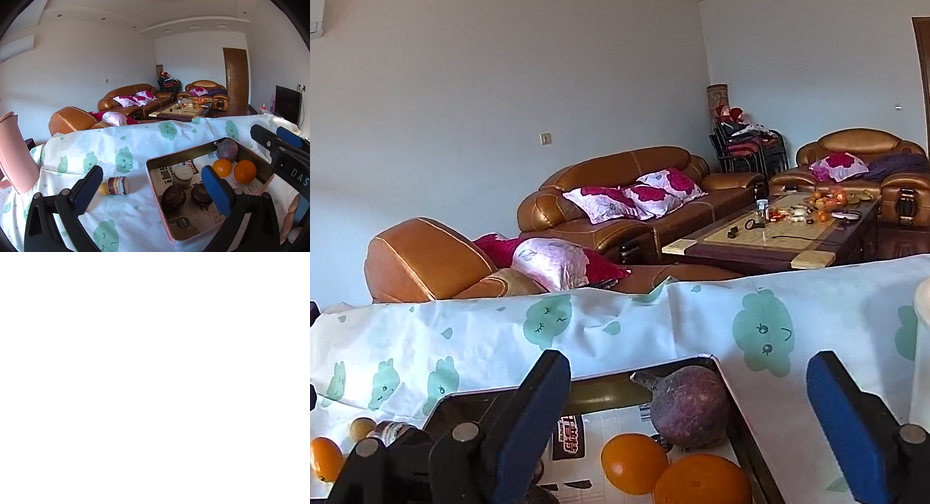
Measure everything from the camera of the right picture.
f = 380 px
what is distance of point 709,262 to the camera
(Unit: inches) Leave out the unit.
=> 60.7
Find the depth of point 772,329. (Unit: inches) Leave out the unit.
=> 9.9
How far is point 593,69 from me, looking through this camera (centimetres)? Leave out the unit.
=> 313.6
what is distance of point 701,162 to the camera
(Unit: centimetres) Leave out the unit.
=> 378.7
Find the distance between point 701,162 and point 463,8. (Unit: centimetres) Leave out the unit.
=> 275.5
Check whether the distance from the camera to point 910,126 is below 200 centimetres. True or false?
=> false
